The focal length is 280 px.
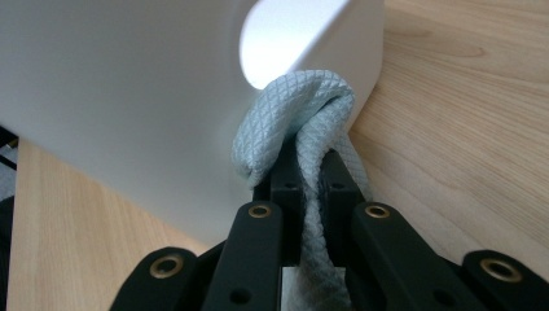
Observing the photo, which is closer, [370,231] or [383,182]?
[370,231]

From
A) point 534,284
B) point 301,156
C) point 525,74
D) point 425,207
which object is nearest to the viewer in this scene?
point 534,284

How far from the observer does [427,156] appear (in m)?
0.155

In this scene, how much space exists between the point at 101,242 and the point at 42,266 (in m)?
0.047

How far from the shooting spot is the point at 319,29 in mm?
119

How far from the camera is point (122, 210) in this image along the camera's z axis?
20.2 centimetres

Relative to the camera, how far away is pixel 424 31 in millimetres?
214

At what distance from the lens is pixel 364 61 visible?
0.165 meters

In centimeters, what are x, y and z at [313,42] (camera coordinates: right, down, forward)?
(1.7, -4.7, 11.7)

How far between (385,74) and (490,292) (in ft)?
0.578

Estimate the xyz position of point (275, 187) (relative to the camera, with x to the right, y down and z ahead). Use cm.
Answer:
(0.0, 0.9, 7.9)

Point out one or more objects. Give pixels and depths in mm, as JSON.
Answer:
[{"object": "cloth", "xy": [294, 123], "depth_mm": 99}]

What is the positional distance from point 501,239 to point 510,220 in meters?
0.010

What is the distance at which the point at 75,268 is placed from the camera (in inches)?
7.23

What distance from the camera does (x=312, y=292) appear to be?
3.00 inches

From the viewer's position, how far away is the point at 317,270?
7.6 cm

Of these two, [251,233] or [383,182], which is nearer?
[251,233]

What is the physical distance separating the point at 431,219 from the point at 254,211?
0.341ft
